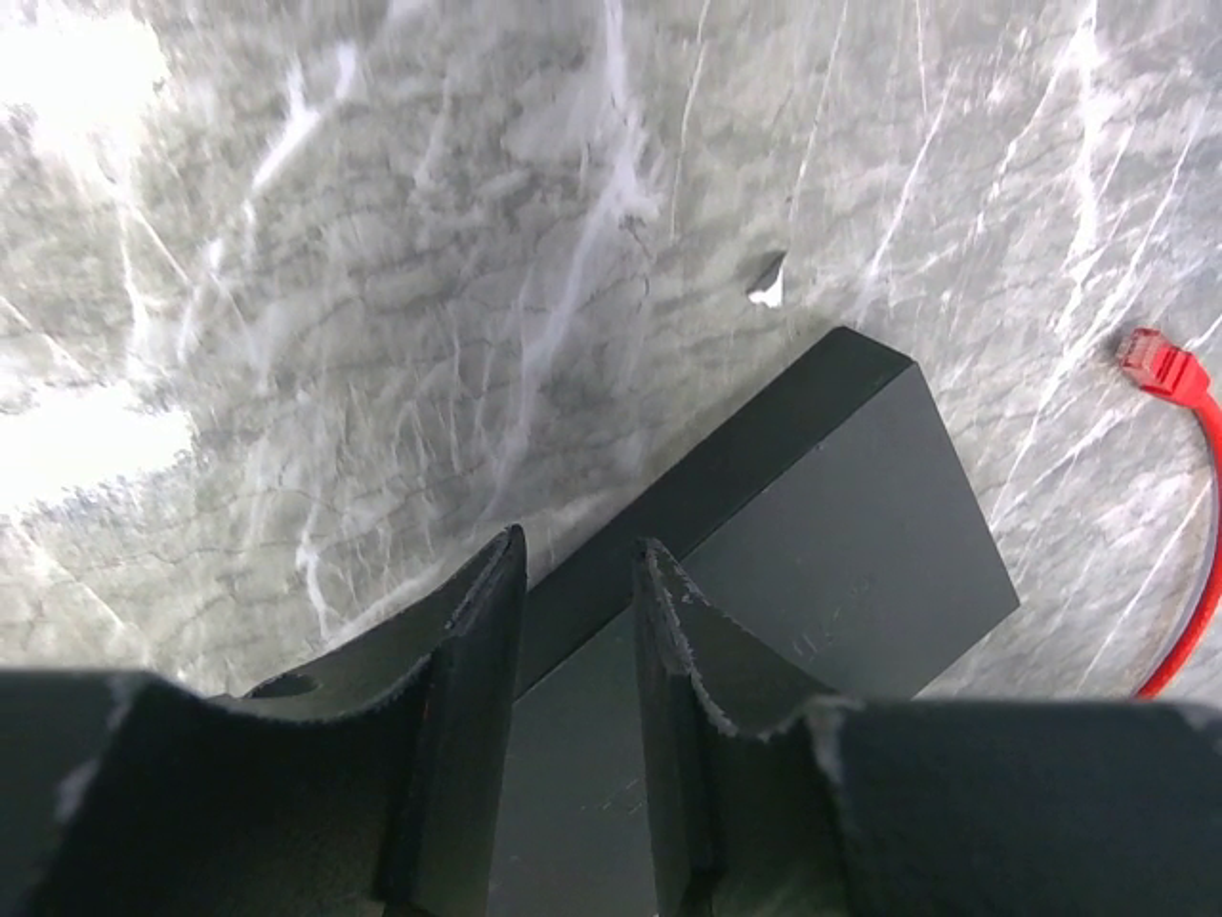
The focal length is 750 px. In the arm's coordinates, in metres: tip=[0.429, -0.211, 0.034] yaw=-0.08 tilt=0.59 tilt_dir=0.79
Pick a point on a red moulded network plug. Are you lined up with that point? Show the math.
Red moulded network plug: pixel (1165, 371)
Where the gripper would land: (547, 507)
Gap right in the picture ~ 0.191 m
Gap up in the picture ~ 0.012 m
Picture right, in the arm's axes = (cos(yaw), sin(yaw)) = (cos(-0.08), sin(-0.08)) = (0.997, -0.080)
Picture up, in the arm's axes = (-sin(yaw), cos(yaw)) = (0.080, 0.997)
Move = gap right * picture right + gap up * picture up = 0.191 * (0.997, -0.080) + 0.012 * (0.080, 0.997) = (0.191, -0.003) m
New position = tip + move = (0.429, -0.211) + (0.191, -0.003) = (0.620, -0.214) m
Length of the move = sqrt(0.191**2 + (-0.003)**2) = 0.191 m
Lined up (within 0.02 m)? 0.191 >= 0.02, so no
